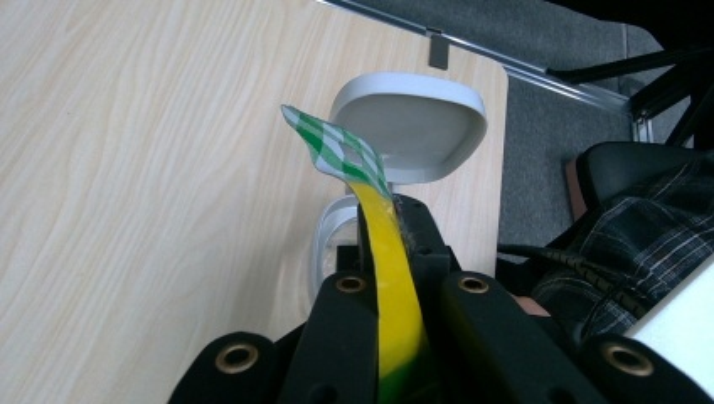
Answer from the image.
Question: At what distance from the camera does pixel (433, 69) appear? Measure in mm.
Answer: Roughly 392 millimetres from the viewpoint.

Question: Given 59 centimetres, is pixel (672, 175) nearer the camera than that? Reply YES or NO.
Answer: YES.

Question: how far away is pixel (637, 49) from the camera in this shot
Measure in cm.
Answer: Roughly 146.5 centimetres from the viewpoint.

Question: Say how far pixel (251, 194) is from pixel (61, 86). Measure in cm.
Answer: Around 18.6 centimetres, point to point.

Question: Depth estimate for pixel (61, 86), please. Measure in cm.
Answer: About 30.7 centimetres.

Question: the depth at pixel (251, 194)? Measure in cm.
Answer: 30.6 centimetres, roughly.

